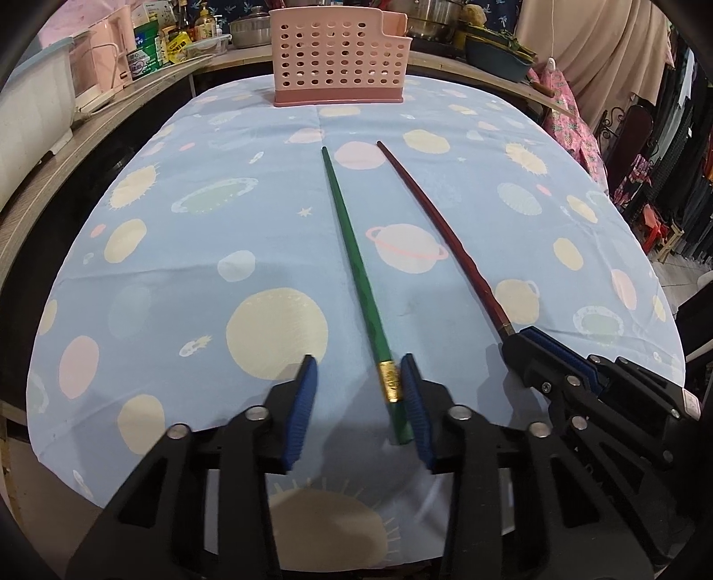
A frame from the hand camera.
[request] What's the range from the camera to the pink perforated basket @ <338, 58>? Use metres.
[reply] approximately 0.258 m
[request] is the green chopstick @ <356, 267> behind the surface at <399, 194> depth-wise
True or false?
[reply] false
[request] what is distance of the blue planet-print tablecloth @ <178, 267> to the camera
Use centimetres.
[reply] approximately 15.3 cm
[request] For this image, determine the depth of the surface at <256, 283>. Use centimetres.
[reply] approximately 15.1 cm
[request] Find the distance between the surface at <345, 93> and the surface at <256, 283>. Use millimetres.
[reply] approximately 308 mm
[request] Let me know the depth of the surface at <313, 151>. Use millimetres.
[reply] approximately 229 mm
